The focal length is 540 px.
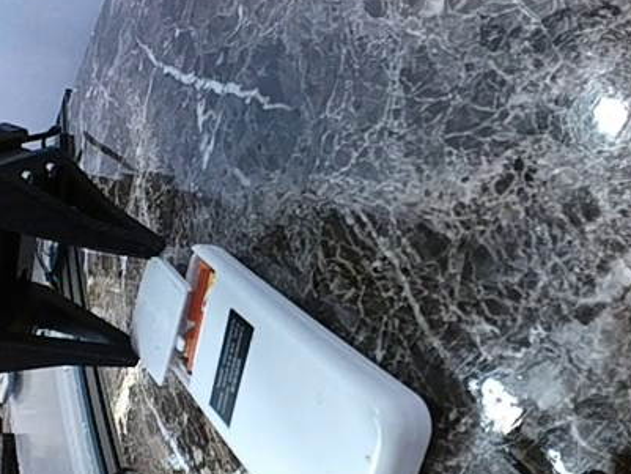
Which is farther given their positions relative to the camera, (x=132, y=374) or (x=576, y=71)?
(x=132, y=374)

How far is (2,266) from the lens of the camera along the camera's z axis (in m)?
0.223

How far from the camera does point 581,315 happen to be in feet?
0.329

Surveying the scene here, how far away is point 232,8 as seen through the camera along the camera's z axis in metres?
0.264

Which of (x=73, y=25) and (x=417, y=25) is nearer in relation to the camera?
(x=417, y=25)

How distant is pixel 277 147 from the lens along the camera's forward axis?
0.204 m

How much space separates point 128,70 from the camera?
0.420 meters

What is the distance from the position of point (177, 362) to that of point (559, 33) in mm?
185

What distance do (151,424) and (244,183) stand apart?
5.79 inches

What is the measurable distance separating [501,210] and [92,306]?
35.7cm

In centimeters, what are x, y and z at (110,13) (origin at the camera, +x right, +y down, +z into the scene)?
(-23.6, -25.1, 54.8)

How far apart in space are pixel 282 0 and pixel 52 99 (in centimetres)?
61.6

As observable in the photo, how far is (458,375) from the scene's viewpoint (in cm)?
12.3

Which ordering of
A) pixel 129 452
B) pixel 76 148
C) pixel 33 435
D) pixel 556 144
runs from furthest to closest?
pixel 33 435 → pixel 76 148 → pixel 129 452 → pixel 556 144

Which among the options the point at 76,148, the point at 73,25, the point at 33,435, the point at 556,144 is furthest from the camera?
the point at 73,25

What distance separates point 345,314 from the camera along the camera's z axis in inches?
6.28

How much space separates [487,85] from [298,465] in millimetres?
112

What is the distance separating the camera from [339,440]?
12.6cm

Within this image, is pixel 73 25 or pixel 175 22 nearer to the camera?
pixel 175 22

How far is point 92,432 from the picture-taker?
0.368m

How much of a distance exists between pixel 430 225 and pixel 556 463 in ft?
0.220

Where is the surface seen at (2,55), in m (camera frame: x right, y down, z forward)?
(-0.436, -0.245, 0.633)

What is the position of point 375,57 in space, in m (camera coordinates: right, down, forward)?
(0.019, -0.057, 0.164)
